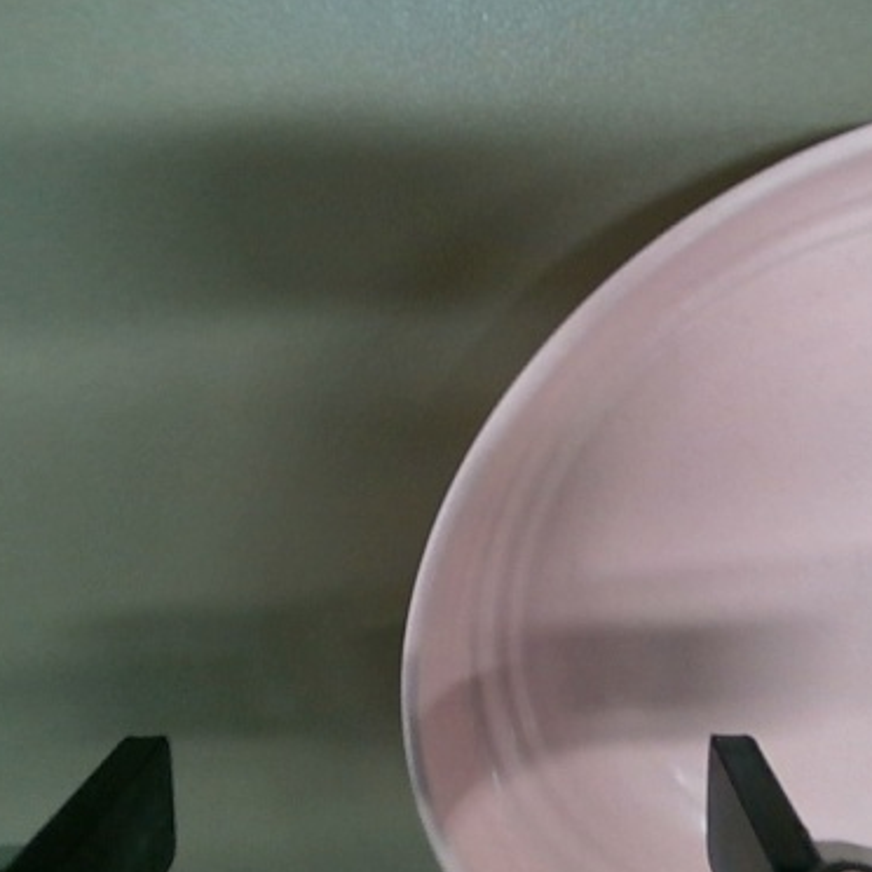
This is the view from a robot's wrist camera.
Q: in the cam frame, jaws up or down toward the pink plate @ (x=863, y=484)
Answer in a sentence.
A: Pointing the TCP at the pink plate means moving it in the image up.
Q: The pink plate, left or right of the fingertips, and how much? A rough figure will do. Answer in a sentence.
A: The horizontal offset in the image from the tool tip to the pink plate is 7 cm right.
